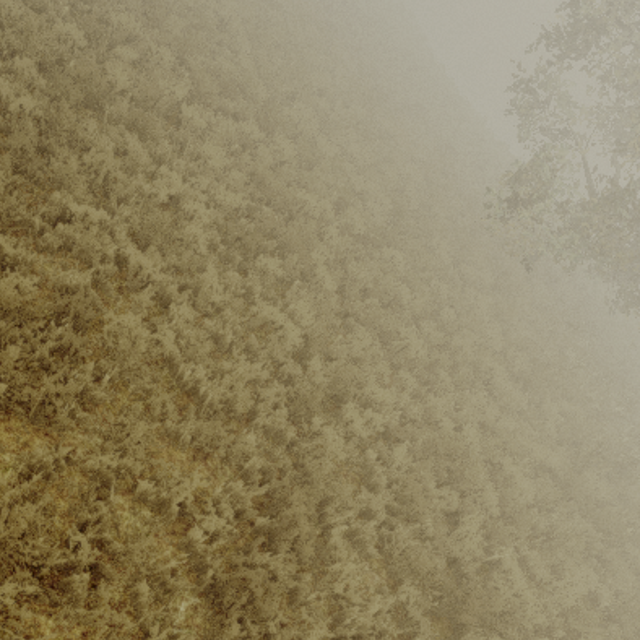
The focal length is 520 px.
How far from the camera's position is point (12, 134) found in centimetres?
643

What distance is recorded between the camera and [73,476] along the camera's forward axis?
14.1ft

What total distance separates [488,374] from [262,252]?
563cm

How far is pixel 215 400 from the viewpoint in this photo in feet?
19.1

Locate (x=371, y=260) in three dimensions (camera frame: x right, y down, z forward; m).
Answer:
(0.97, -1.17, 11.07)

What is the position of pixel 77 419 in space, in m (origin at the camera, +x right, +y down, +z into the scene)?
(-2.39, 0.98, 4.75)

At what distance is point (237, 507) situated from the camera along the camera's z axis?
5.26 m

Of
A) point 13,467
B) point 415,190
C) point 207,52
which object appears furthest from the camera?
point 415,190

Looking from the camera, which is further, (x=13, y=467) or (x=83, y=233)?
(x=83, y=233)

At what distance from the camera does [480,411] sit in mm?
10167

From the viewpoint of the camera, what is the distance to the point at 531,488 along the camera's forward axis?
31.7 ft

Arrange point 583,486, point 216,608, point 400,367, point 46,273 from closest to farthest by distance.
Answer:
point 216,608 < point 46,273 < point 400,367 < point 583,486

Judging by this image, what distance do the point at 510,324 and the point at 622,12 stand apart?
9.57 metres

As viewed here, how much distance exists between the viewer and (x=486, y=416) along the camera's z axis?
10.1 meters

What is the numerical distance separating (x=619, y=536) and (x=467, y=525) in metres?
4.97

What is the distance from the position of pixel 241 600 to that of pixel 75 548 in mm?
1493

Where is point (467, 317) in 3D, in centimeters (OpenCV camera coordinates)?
(330, 1, 1270)

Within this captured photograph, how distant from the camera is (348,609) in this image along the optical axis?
5.27 m

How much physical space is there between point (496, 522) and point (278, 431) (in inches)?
159

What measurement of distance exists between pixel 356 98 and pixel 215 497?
15.8m

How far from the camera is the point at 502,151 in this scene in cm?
3227

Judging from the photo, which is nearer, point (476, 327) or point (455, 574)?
point (455, 574)

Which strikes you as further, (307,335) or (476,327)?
(476,327)
